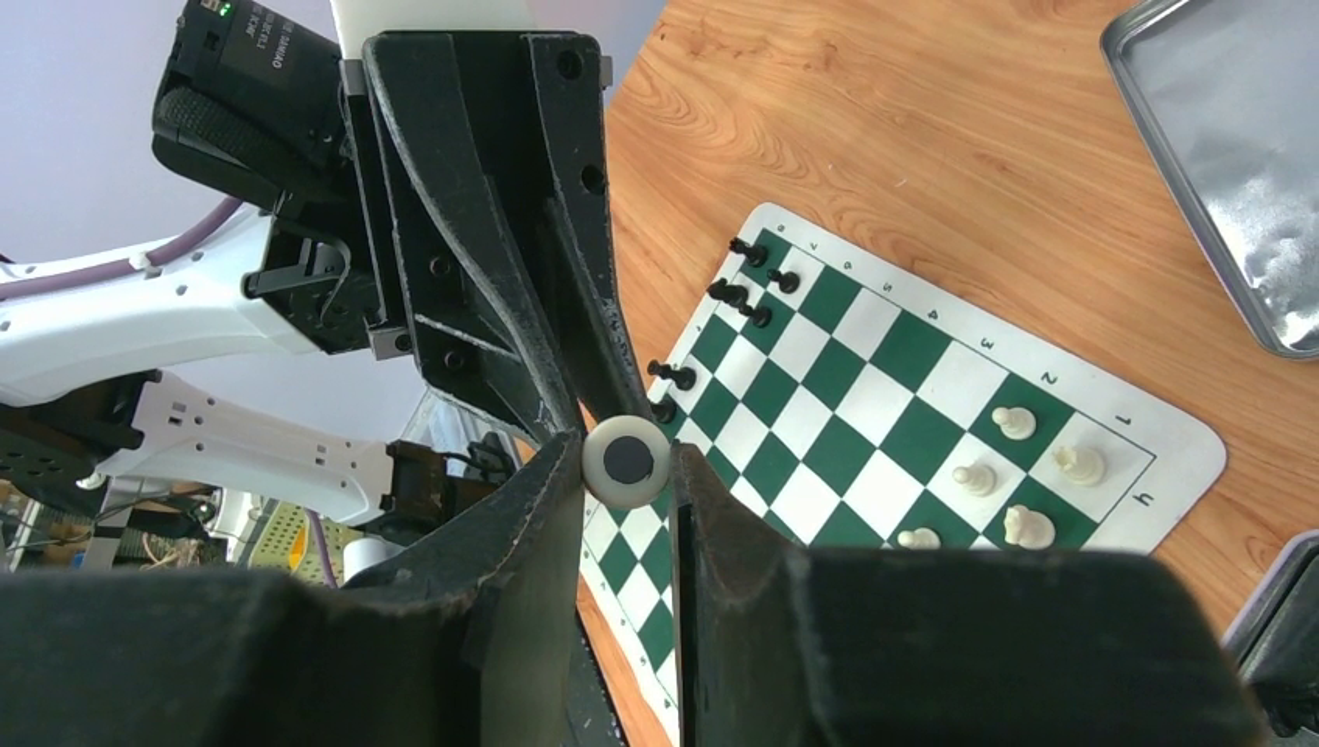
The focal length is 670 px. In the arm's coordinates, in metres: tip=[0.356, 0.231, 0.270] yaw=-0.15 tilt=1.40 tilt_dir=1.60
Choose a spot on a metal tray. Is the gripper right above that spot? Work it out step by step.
Metal tray: pixel (1210, 58)
Where the gripper would land: (626, 450)
Error right in the image ≈ 0.130 m
Error up in the image ≈ 0.214 m
Image right, in the arm's axes = (cos(yaw), sin(yaw)) = (cos(-0.15), sin(-0.15)) = (0.989, -0.149)
Image up, in the arm's axes = (-sin(yaw), cos(yaw)) = (0.149, 0.989)
Move = error right × image right + error up × image up = 0.130 × (0.989, -0.149) + 0.214 × (0.149, 0.989) = (0.160, 0.192) m
New position = tip + move = (0.356, 0.231) + (0.160, 0.192) = (0.516, 0.423) m
Length of the move = √(0.160² + 0.192²) = 0.250 m
Lined up (within 0.02 m)? 0.250 ≥ 0.02, so no
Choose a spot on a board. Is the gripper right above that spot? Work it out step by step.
Board: pixel (836, 408)
Where the gripper would land: (626, 450)
Error right in the image ≈ -0.093 m, ignoring height (the point only appears right of the landing spot because of the viewpoint)
Error up in the image ≈ 0.109 m
Image right, in the arm's axes = (cos(yaw), sin(yaw)) = (cos(-0.15), sin(-0.15)) = (0.989, -0.149)
Image up, in the arm's axes = (-sin(yaw), cos(yaw)) = (0.149, 0.989)
Move = error right × image right + error up × image up = -0.093 × (0.989, -0.149) + 0.109 × (0.149, 0.989) = (-0.076, 0.122) m
New position = tip + move = (0.356, 0.231) + (-0.076, 0.122) = (0.280, 0.353) m
Length of the move = √((-0.076)² + 0.122²) = 0.144 m
Lined up (within 0.02 m)? 0.144 ≥ 0.02, so no
